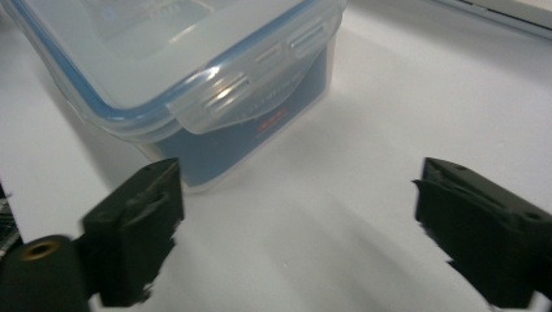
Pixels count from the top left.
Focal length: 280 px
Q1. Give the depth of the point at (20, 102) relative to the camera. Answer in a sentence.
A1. The camera is separated from the point at (20, 102) by 8.1 inches.

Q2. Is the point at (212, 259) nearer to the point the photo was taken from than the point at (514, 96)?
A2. Yep

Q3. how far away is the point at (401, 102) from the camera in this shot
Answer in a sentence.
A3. The estimated depth of the point at (401, 102) from the camera is 6.6 inches.

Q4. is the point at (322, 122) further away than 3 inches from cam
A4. Yep

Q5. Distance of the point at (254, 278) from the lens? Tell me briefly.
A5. The scene depth at the point at (254, 278) is 5.0 inches.

